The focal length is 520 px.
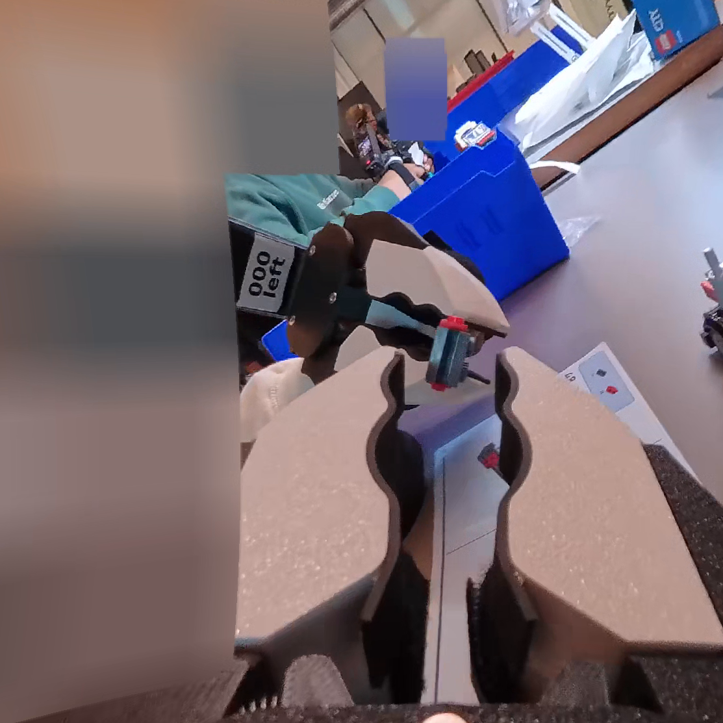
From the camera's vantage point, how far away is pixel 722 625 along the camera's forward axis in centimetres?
5.7

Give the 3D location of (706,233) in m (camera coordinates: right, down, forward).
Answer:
(0.223, -0.083, 0.306)

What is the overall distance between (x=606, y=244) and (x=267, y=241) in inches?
10.76

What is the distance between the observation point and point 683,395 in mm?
215

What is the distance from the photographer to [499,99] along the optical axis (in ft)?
4.92

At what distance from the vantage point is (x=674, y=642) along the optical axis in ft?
0.18

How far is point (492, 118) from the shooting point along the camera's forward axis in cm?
151.3

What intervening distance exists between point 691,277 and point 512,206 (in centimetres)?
16.8

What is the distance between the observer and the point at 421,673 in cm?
20.3

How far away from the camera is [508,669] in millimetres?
171

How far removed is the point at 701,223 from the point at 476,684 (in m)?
0.32

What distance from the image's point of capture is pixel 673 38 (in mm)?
596

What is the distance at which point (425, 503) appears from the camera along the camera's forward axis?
298 millimetres

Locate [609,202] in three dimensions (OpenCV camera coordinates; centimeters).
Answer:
(23.6, -15.0, 46.5)

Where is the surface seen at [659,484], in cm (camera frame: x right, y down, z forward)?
(5.0, 2.0, 7.8)
